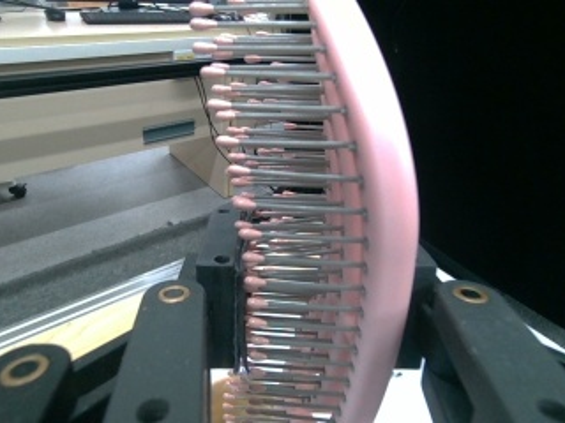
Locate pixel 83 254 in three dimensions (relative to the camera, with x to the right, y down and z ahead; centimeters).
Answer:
(-73.7, 16.1, 137.2)

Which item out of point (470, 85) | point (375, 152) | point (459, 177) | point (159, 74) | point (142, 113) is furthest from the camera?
point (142, 113)

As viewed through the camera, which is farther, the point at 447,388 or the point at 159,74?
the point at 159,74

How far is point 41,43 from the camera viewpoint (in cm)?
103.4

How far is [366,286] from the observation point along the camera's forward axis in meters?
0.073

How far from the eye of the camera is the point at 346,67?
0.068 m

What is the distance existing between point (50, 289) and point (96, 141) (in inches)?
20.60

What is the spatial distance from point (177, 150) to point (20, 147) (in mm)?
928

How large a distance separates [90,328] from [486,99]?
0.783 metres

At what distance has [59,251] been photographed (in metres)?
1.369

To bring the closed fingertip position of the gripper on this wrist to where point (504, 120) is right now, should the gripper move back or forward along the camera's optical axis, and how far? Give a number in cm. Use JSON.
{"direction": "forward", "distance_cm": 63.6}

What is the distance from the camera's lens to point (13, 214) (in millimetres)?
1519

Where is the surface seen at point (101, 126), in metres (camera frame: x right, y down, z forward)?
(-0.621, -0.293, 1.272)

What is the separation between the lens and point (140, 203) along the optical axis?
167.7cm

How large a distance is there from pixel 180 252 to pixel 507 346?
4.758 ft

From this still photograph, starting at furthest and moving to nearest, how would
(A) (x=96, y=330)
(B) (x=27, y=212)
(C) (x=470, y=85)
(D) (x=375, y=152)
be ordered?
1. (B) (x=27, y=212)
2. (C) (x=470, y=85)
3. (A) (x=96, y=330)
4. (D) (x=375, y=152)

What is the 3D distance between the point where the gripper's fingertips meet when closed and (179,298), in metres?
0.049

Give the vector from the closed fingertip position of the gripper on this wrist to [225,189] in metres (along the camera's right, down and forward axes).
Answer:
(-0.268, -0.109, 1.633)

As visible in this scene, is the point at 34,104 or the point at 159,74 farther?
the point at 34,104

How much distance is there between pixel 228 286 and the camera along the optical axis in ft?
0.266

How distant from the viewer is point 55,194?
65.36 inches

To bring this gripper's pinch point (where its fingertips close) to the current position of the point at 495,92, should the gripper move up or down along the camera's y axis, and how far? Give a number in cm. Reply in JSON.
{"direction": "up", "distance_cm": 23.4}

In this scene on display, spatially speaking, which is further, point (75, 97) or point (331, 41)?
point (75, 97)

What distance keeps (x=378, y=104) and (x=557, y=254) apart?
84.5 cm

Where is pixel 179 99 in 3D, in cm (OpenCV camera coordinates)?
(-38.8, -41.9, 141.1)

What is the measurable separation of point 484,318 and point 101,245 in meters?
1.538

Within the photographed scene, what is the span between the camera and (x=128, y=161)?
1.982 meters
